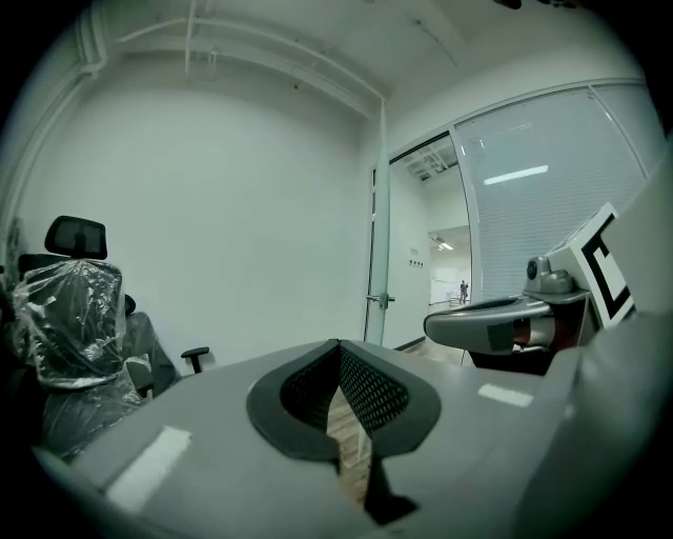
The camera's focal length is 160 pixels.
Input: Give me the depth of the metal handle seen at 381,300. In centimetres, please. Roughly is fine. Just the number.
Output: 63
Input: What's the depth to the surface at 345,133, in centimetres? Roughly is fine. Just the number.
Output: 161
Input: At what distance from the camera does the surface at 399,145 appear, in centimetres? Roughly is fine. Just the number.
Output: 123
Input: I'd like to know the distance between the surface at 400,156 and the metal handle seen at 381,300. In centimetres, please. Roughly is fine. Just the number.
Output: 142
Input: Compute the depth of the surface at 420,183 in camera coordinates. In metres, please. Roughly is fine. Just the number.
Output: 2.51
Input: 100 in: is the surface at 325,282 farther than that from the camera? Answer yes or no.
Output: no
